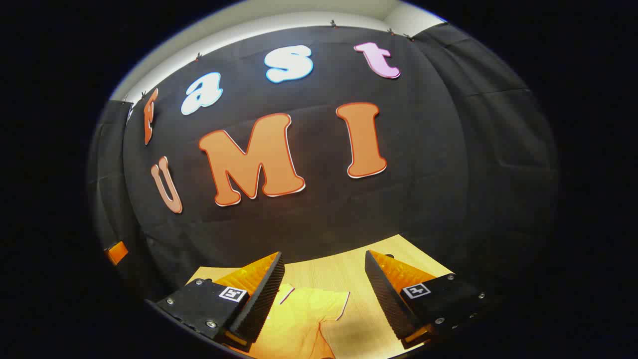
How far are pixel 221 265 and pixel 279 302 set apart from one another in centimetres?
42.6

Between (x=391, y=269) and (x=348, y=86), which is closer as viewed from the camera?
(x=391, y=269)

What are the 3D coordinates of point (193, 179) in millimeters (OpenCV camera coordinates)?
(-515, -18, 505)

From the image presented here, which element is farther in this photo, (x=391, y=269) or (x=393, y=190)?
(x=393, y=190)

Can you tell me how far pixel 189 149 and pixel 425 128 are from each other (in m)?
0.989

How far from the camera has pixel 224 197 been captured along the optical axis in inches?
20.80

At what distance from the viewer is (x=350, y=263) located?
54.6 centimetres

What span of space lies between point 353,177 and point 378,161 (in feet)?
0.376

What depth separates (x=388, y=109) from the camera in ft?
1.698

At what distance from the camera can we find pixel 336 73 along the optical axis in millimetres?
479

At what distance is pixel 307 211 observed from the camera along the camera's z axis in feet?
1.870

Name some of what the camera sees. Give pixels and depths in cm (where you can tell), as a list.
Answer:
- orange block (117, 252)
- table (359, 267): 50.4 cm
- shirt (299, 319)

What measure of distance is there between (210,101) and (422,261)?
1.063 m

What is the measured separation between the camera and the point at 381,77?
19.39 inches

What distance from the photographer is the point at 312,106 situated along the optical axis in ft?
1.627

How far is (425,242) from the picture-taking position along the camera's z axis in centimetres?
58.1

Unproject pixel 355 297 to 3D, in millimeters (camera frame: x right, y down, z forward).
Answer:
(103, 379, 347)
